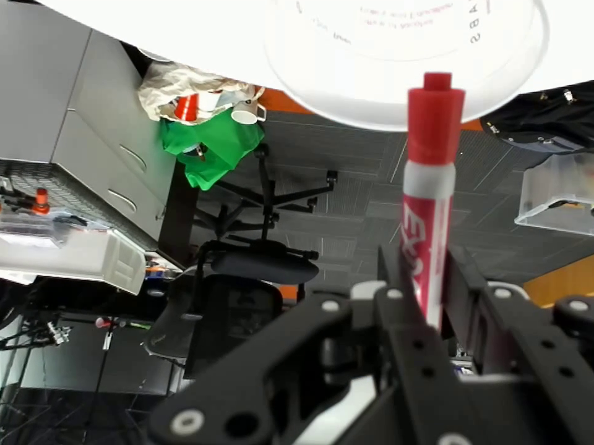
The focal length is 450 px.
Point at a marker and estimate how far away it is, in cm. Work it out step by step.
Position in the image: (430, 180)
Edges: (402, 197), (452, 202)
Span in the image = sqrt((452 - 402)^2 + (202 - 197)^2) = 50 px
Real span: about 1.6 cm
Distance from the camera = focal length * real span / span in the image = 450 * 1.6 / 50 = 14.4 cm
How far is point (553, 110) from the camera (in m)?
1.335
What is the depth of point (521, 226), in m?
2.991
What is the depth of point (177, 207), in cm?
214.6
